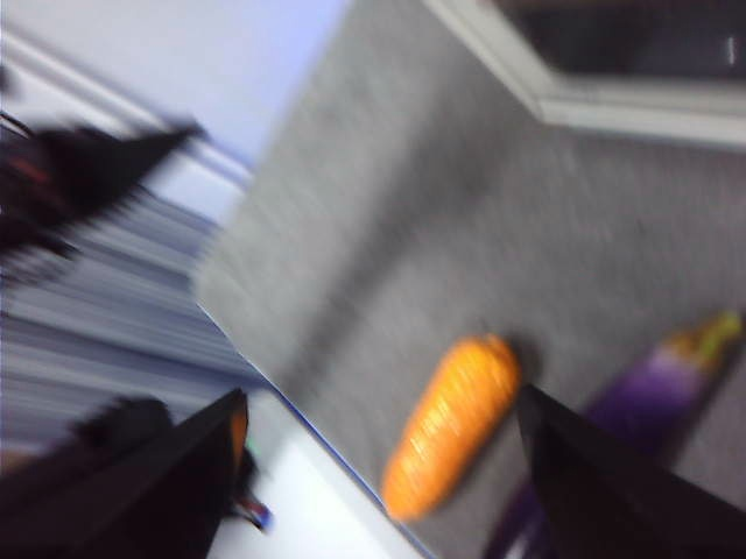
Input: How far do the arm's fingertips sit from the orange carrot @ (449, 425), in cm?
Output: Roughly 21.8 centimetres
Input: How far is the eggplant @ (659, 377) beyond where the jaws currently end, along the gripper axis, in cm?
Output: Roughly 14.3 centimetres
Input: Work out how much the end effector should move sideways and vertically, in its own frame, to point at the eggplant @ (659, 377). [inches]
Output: 5.9 inches right, 3.2 inches down
